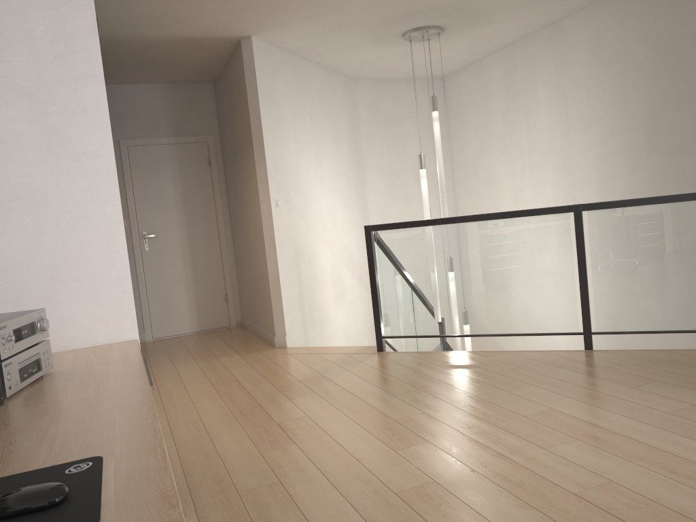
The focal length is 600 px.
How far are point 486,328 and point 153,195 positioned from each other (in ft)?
12.6

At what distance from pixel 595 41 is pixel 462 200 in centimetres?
266

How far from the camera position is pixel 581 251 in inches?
161

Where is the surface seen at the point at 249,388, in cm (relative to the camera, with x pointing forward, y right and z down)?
(409, -67, 87)

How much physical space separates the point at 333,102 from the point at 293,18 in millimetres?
1804

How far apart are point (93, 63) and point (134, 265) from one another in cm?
466

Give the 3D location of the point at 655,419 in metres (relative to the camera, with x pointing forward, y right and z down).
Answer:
(2.79, 1.43, 0.73)

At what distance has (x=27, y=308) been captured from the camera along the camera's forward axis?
6.26ft

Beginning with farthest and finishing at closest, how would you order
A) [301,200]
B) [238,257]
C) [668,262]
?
[238,257], [301,200], [668,262]

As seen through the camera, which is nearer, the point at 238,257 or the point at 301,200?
the point at 301,200

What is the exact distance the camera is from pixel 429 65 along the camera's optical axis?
22.6ft

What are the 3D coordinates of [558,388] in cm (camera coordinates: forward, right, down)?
(339, 118, 72)

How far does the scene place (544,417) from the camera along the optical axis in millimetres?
2963

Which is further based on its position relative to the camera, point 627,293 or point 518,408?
point 627,293

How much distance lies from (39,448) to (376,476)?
1723mm

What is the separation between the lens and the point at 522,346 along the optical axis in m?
6.81

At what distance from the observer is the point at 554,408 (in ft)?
10.1

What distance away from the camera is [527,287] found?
4.28 m

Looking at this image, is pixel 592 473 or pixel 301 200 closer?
pixel 592 473

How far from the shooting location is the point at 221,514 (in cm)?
232

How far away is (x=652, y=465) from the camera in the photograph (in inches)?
92.0

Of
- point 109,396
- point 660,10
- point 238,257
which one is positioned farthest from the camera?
point 238,257

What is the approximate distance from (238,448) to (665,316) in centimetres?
285
